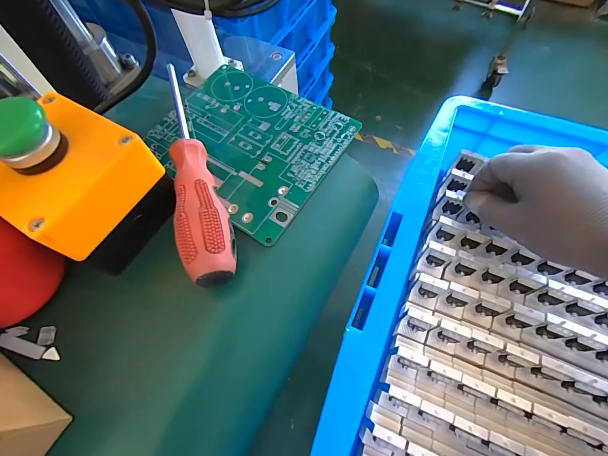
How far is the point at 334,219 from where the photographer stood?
0.239m

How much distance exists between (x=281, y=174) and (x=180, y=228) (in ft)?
0.267

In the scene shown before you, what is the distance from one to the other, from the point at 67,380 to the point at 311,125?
8.99 inches

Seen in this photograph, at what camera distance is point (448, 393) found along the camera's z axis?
0.275 metres

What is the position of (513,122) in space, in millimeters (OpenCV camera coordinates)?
(214, -108, 319)

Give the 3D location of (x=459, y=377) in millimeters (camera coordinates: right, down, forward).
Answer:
(125, 120, 251)

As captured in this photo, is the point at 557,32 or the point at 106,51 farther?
the point at 557,32

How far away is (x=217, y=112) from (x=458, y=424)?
0.313 metres

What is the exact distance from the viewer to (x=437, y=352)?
288mm

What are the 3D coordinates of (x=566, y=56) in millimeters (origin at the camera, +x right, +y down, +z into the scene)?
(1377, -899, 1633)

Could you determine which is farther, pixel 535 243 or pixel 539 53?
pixel 539 53

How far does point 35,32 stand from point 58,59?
24 mm

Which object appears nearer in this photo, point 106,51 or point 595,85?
point 106,51

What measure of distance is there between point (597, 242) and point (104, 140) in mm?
316

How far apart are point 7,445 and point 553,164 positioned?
13.88 inches

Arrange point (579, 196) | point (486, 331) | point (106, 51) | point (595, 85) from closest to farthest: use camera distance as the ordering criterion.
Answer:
1. point (579, 196)
2. point (486, 331)
3. point (106, 51)
4. point (595, 85)

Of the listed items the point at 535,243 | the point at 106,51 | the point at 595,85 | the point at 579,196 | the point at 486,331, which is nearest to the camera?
the point at 579,196

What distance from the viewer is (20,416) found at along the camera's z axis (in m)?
0.141

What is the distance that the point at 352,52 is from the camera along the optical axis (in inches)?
63.60

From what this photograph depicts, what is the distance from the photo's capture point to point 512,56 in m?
1.645

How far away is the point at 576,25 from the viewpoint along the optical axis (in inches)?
65.71

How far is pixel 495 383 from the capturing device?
27.3 centimetres

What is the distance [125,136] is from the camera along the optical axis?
169mm
